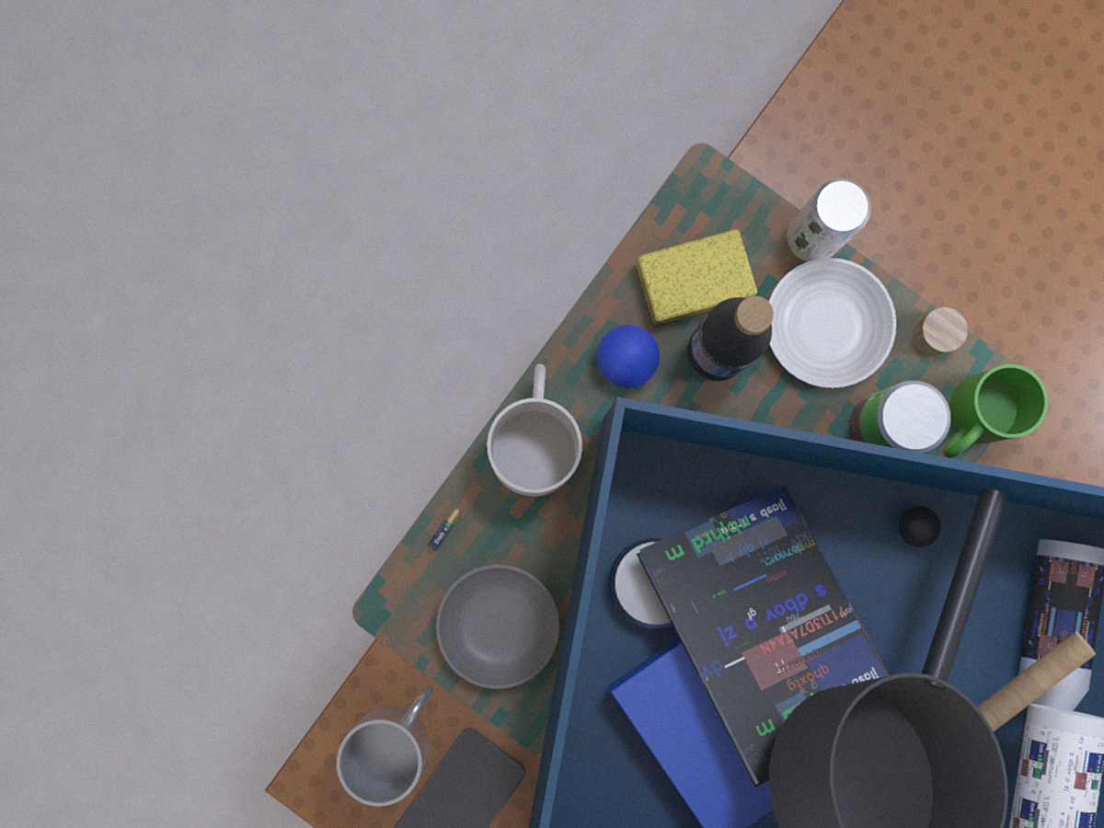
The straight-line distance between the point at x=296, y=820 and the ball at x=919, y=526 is 4.1 feet.
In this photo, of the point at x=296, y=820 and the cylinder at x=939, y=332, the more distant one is the point at x=296, y=820.
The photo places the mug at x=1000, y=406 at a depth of 4.6 feet.
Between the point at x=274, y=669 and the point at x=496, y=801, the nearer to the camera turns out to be the point at x=496, y=801.
